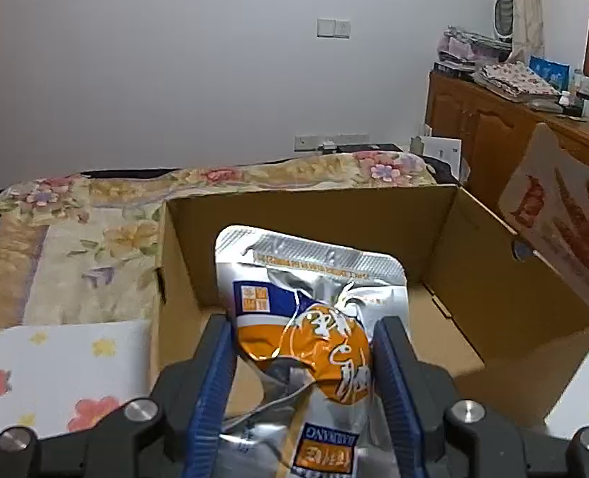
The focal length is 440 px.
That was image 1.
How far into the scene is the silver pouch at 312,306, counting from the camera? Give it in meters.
0.12 m
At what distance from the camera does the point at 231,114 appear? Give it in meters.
2.06 m
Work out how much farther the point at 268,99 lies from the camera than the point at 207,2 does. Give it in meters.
0.33 m
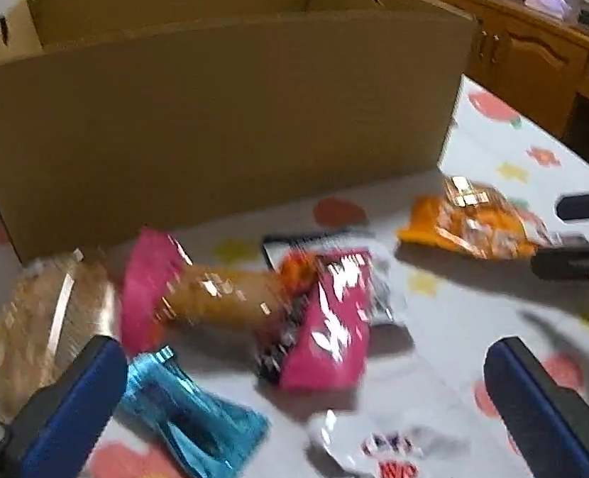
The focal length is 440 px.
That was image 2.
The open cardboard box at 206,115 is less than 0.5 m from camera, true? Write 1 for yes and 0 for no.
1
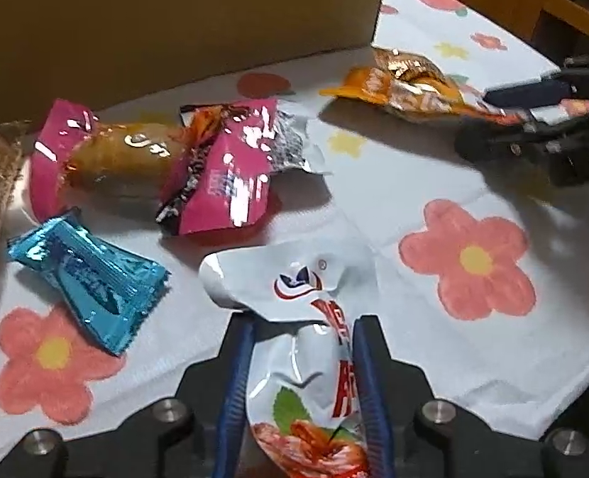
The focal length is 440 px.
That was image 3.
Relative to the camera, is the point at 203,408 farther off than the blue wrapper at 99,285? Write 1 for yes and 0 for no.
0
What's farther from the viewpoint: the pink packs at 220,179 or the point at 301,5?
the point at 301,5
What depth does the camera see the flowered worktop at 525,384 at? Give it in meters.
0.14 m
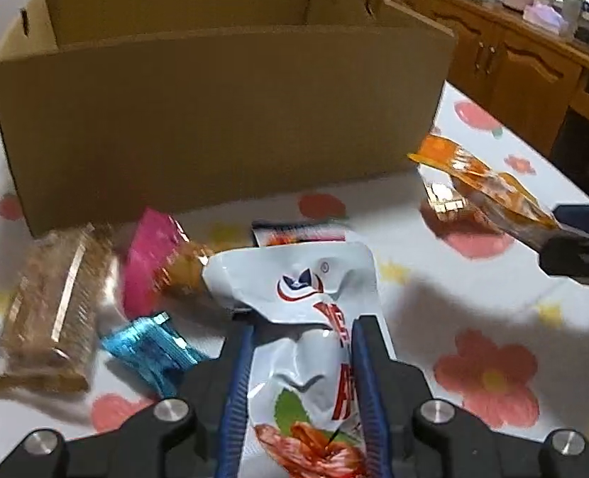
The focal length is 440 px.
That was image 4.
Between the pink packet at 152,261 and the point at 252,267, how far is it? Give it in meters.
0.11 m
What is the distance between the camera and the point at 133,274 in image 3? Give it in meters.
0.15 m
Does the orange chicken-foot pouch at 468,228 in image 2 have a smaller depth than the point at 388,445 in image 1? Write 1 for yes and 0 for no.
0
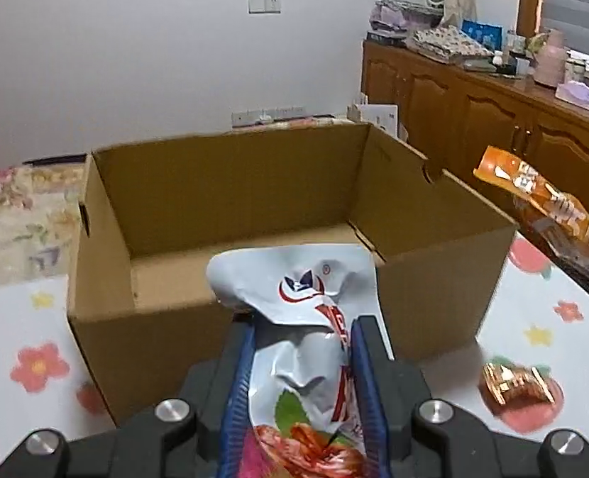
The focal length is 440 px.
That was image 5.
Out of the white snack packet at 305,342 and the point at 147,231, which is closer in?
the white snack packet at 305,342
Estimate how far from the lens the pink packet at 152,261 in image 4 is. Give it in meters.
0.22 m
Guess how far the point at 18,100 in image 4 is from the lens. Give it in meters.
0.19 m
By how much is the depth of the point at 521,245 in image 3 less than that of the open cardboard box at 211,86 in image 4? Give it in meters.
0.04 m
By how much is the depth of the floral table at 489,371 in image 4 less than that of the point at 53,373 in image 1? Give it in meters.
0.13 m
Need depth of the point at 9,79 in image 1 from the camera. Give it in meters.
1.63 m
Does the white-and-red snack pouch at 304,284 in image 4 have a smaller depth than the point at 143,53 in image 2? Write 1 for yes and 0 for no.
1
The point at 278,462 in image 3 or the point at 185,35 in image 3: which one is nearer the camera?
the point at 278,462 in image 3
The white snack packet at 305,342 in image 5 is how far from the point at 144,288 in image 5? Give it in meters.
0.33 m
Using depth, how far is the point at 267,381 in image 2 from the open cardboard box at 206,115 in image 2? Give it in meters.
0.13 m
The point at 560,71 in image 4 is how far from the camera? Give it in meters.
1.15 m
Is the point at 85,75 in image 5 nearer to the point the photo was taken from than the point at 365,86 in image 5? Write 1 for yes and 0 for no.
1
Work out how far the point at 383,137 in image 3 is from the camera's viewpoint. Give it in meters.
0.23 m
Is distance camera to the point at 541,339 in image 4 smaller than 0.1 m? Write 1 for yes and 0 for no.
0
